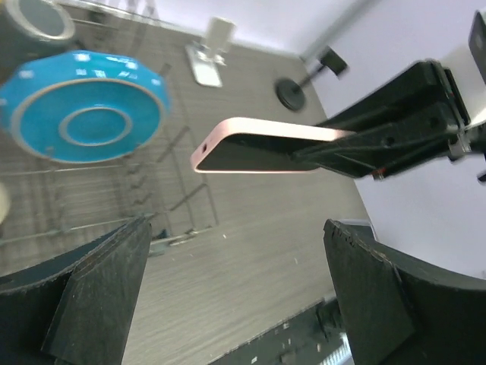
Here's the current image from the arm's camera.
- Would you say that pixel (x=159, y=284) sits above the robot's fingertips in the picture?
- No.
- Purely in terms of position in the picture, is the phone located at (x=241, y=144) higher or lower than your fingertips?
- In the picture, the phone located at (x=241, y=144) appears higher than the fingertips.
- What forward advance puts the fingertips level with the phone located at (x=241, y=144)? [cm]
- About 8.1 centimeters, forward only.
